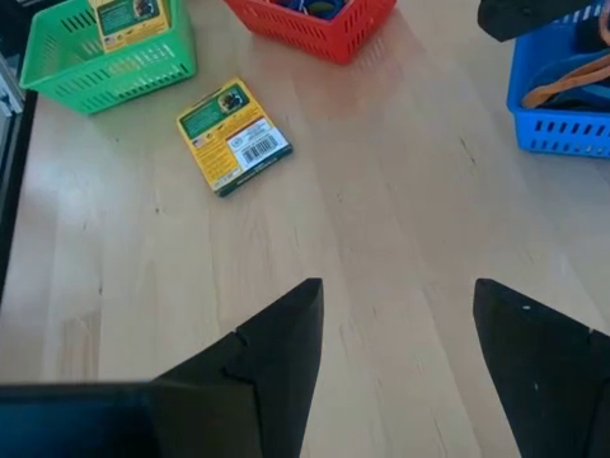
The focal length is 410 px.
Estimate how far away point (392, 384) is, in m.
0.25
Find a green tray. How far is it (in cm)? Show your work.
Position in the image: (89, 78)
Edges: (26, 57), (195, 57)
Size in the image = 195 - 26 = 169 px
Real size ≈ 15.4 cm
Distance from the camera = focal length * real size / size in the image = 410 * 15.4 / 169 = 37.4 cm
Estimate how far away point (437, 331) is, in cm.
25.5
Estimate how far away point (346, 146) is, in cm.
33.3
